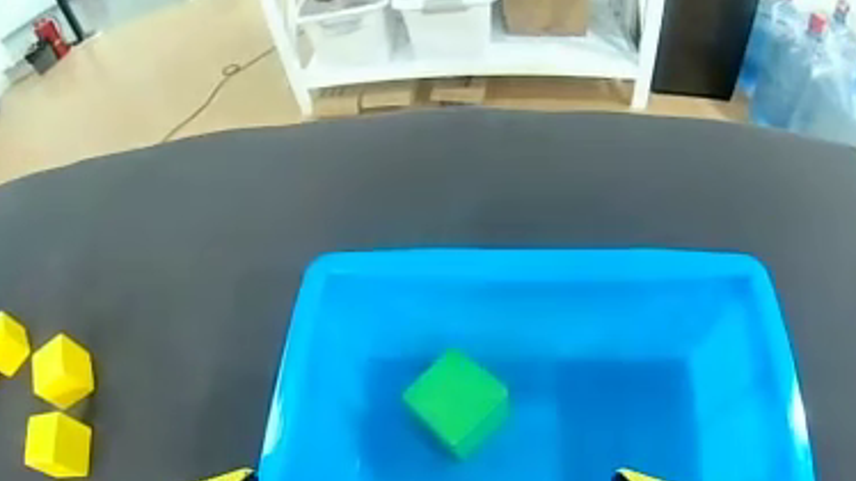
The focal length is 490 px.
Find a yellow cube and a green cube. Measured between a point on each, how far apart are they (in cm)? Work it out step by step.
Yellow cube: pixel (58, 440), depth ≈ 19.1 cm
Green cube: pixel (454, 399), depth ≈ 18.0 cm
Gap across the image ≈ 21.9 cm
Depth gap = 19.1 - 18.0 = 1.1 cm
Straight-line distance = sqrt(gap across the image^2 + depth gap^2) = sqrt(21.9^2 + 1.1^2) = 21.9 cm
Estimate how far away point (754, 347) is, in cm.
14.8
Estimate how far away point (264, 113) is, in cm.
152.0
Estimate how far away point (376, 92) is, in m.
1.446
